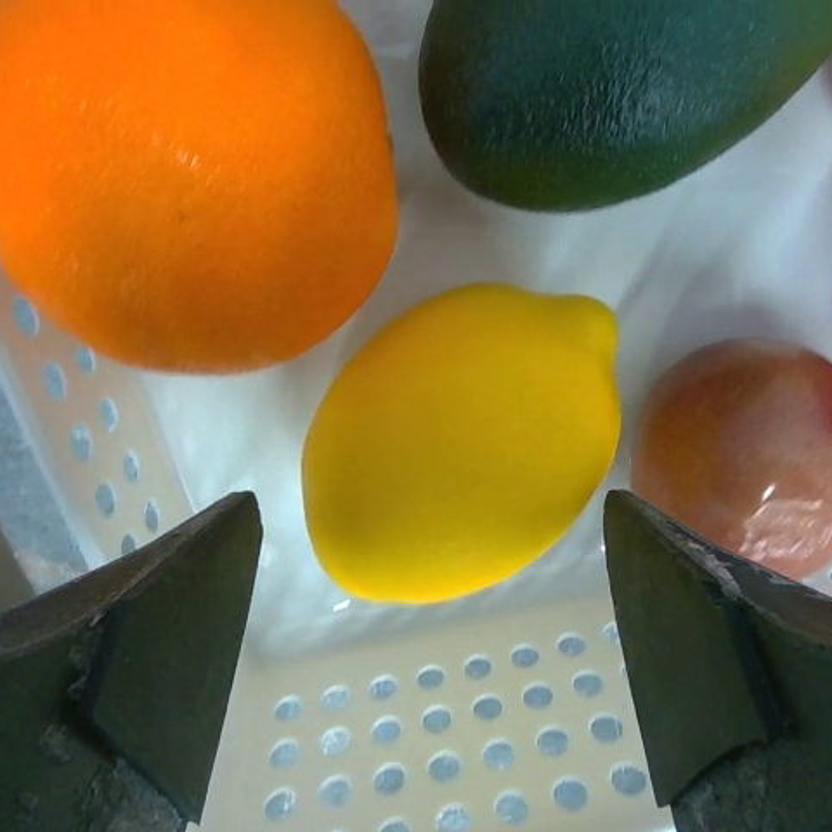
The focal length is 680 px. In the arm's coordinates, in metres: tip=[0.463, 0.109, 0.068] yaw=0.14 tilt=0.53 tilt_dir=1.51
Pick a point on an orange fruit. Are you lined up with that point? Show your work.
Orange fruit: pixel (179, 182)
Going straight down, the gripper lands at: (428, 502)
Gap right in the image ≈ -0.040 m
Gap up in the image ≈ 0.068 m
Image right, in the arm's axes = (cos(yaw), sin(yaw)) = (cos(0.14), sin(0.14)) = (0.990, 0.140)
Image up, in the arm's axes = (-sin(yaw), cos(yaw)) = (-0.140, 0.990)
Move = gap right × image right + gap up × image up = -0.040 × (0.990, 0.140) + 0.068 × (-0.140, 0.990) = (-0.049, 0.062) m
New position = tip + move = (0.463, 0.109) + (-0.049, 0.062) = (0.414, 0.171) m
Length of the move = √((-0.049)² + 0.062²) = 0.079 m
Lined up (within 0.02 m)? 0.079 ≥ 0.02, so no
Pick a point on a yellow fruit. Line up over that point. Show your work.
Yellow fruit: pixel (460, 442)
Going straight down, the gripper lands at: (428, 502)
Gap right in the image ≈ 0.007 m
Gap up in the image ≈ 0.013 m
Image right, in the arm's axes = (cos(yaw), sin(yaw)) = (cos(0.14), sin(0.14)) = (0.990, 0.140)
Image up, in the arm's axes = (-sin(yaw), cos(yaw)) = (-0.140, 0.990)
Move = gap right × image right + gap up × image up = 0.007 × (0.990, 0.140) + 0.013 × (-0.140, 0.990) = (0.005, 0.014) m
New position = tip + move = (0.463, 0.109) + (0.005, 0.014) = (0.468, 0.123) m
Length of the move = √(0.005² + 0.014²) = 0.015 m
Lined up already (within 0.02 m)? 0.015 < 0.02, so yes
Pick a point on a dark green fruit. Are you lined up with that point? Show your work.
Dark green fruit: pixel (564, 104)
Going straight down, the gripper lands at: (428, 502)
Gap right in the image ≈ 0.024 m
Gap up in the image ≈ 0.080 m
Image right, in the arm's axes = (cos(yaw), sin(yaw)) = (cos(0.14), sin(0.14)) = (0.990, 0.140)
Image up, in the arm's axes = (-sin(yaw), cos(yaw)) = (-0.140, 0.990)
Move = gap right × image right + gap up × image up = 0.024 × (0.990, 0.140) + 0.080 × (-0.140, 0.990) = (0.013, 0.083) m
New position = tip + move = (0.463, 0.109) + (0.013, 0.083) = (0.476, 0.192) m
Length of the move = √(0.013² + 0.083²) = 0.084 m
Lined up (within 0.02 m)? 0.084 ≥ 0.02, so no
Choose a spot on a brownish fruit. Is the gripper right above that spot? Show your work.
Brownish fruit: pixel (753, 449)
Going straight down, the gripper lands at: (428, 502)
Gap right in the image ≈ 0.079 m
Gap up in the image ≈ 0.006 m
Image right, in the arm's axes = (cos(yaw), sin(yaw)) = (cos(0.14), sin(0.14)) = (0.990, 0.140)
Image up, in the arm's axes = (-sin(yaw), cos(yaw)) = (-0.140, 0.990)
Move = gap right × image right + gap up × image up = 0.079 × (0.990, 0.140) + 0.006 × (-0.140, 0.990) = (0.077, 0.017) m
New position = tip + move = (0.463, 0.109) + (0.077, 0.017) = (0.540, 0.126) m
Length of the move = √(0.077² + 0.017²) = 0.079 m
Lined up (within 0.02 m)? 0.079 ≥ 0.02, so no
